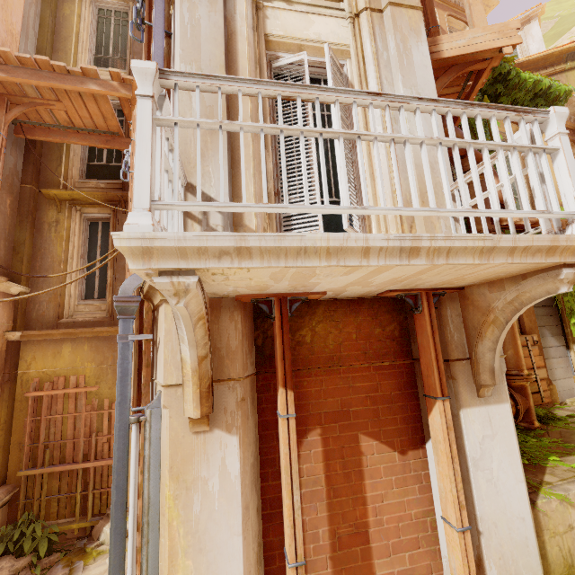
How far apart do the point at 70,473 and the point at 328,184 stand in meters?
8.26

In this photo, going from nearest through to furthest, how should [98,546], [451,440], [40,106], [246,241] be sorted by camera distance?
[246,241]
[451,440]
[98,546]
[40,106]

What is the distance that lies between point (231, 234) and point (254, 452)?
213 cm

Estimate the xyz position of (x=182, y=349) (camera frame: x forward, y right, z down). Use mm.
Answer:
(2211, -805, 473)

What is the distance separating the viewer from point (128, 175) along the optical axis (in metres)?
5.72

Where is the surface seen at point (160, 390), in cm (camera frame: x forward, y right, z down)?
(253, -112, 90)

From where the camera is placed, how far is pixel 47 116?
7.08 metres

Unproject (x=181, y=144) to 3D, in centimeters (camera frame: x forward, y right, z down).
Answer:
(303, -111, -151)

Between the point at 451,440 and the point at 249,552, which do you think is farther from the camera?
the point at 451,440

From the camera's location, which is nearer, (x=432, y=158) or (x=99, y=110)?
(x=432, y=158)

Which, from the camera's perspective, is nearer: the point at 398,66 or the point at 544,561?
the point at 544,561

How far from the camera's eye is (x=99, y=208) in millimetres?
8172

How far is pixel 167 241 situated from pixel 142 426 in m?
2.25

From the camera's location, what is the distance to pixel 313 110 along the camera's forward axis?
407cm

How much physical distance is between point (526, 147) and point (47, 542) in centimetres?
987

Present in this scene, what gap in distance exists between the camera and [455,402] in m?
2.88

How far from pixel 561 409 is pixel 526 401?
1.95m

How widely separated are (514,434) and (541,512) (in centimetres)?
97

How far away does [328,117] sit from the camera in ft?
13.5

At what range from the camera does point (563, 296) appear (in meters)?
7.41

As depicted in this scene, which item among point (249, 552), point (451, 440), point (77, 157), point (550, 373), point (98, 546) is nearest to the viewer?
point (249, 552)

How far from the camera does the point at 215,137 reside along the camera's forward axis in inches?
123

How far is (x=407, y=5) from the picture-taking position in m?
4.01
